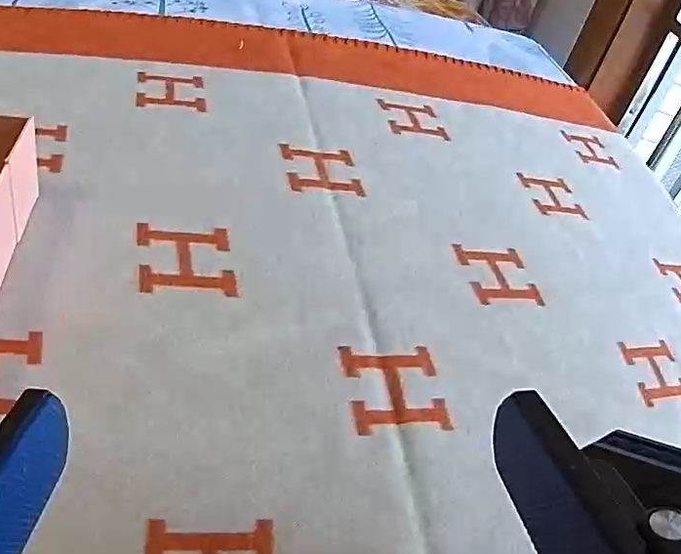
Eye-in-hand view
Query: Work out whether the spot at (593, 367) or the spot at (420, 476) is the more distant one.
Result: spot at (593, 367)
Query: Between the spot at (593, 114) and the spot at (520, 259), which is further from where the shot was taken?
Result: spot at (593, 114)
Query: Give me the depth of the spot at (424, 432). Answer in cm. Just the number.
Result: 25.2
Query: What depth would a depth sensor at the camera report for the spot at (191, 516) in cm? Just the number.
Result: 20.0
